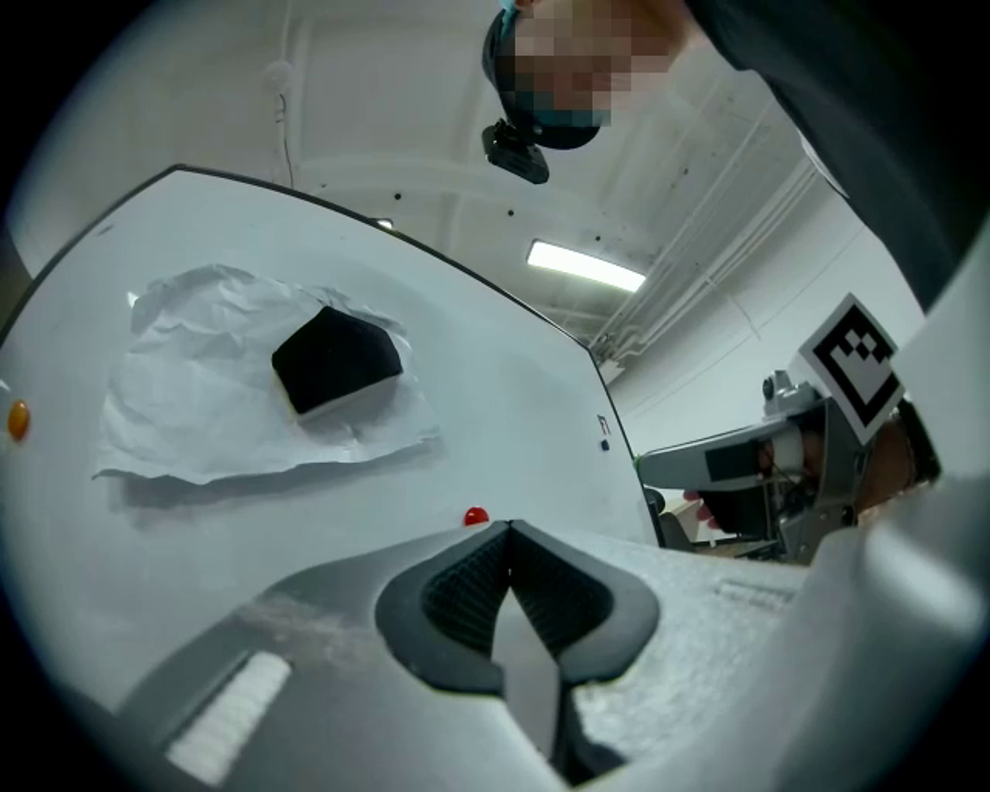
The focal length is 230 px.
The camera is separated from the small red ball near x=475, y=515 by 22.4 cm.
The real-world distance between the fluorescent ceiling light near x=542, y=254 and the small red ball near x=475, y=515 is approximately 187.8 cm.
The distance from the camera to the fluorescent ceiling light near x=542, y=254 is 159.3 cm.
